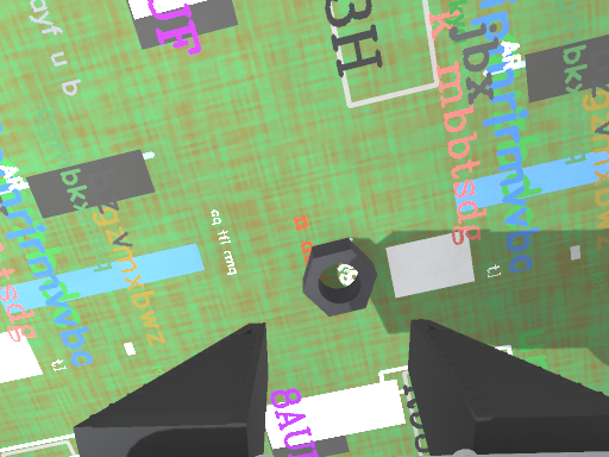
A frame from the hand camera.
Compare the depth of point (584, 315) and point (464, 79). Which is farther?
point (584, 315)
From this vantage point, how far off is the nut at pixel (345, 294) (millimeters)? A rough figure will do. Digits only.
198
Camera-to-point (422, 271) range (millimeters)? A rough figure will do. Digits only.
203
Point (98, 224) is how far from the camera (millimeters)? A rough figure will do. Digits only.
195
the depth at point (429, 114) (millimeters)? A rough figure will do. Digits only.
182
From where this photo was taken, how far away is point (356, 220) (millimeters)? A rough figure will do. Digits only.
195
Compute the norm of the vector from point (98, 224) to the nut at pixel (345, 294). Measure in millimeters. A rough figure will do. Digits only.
103
